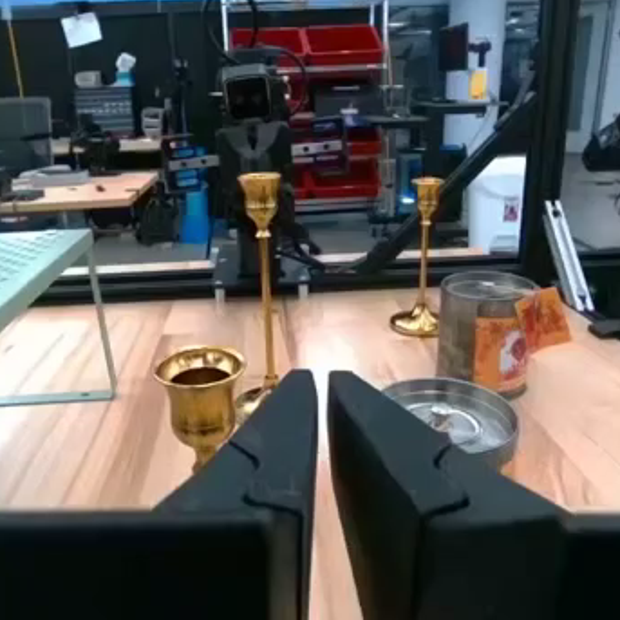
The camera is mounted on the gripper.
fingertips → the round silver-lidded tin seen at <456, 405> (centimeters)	22
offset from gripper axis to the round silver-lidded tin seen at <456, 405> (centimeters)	right: 9, down: 10
